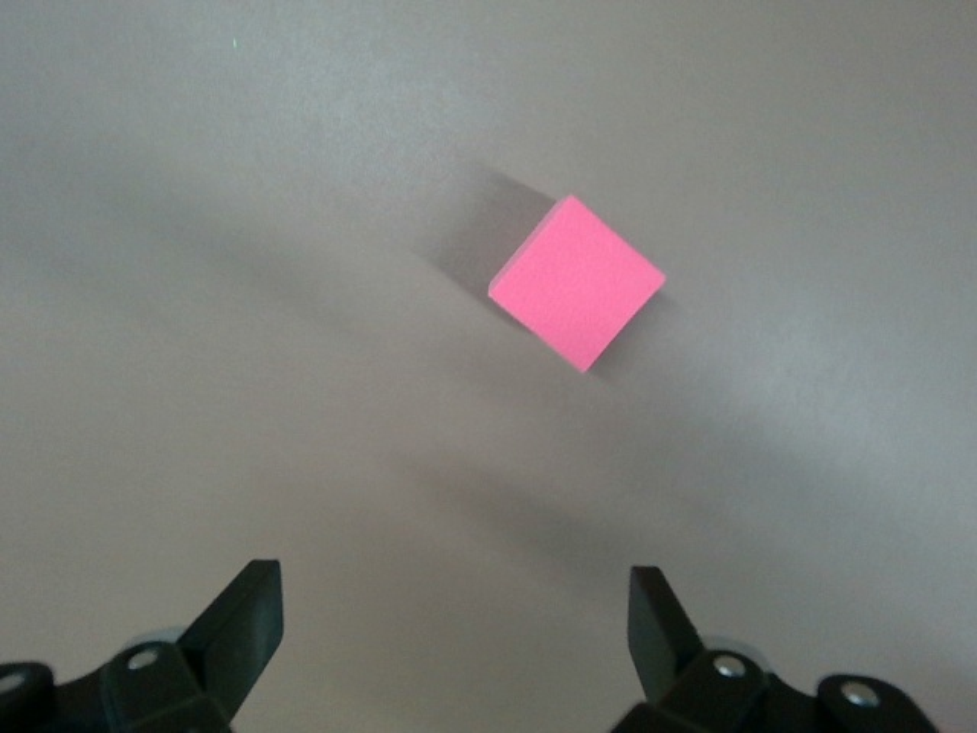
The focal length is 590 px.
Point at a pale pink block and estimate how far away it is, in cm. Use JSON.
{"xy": [574, 283], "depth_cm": 27.6}
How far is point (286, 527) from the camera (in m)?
0.367
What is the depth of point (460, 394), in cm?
34.9
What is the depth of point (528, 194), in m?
0.324
